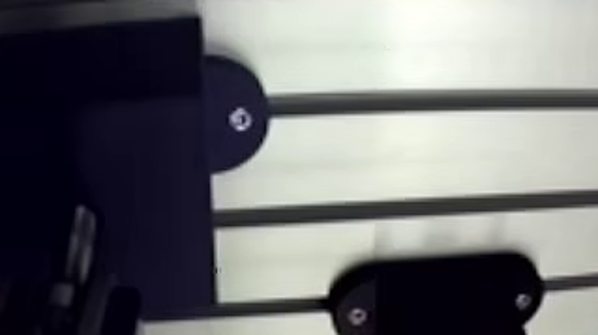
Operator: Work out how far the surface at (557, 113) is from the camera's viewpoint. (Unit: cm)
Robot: Estimated at 29 centimetres.
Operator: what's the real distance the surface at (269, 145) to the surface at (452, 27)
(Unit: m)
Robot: 0.08 metres
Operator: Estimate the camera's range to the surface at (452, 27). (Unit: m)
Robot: About 0.26 metres.
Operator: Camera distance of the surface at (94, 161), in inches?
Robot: That's 8 inches.
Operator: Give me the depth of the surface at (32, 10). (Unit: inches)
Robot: The depth is 9 inches.
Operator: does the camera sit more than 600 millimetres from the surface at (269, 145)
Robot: No
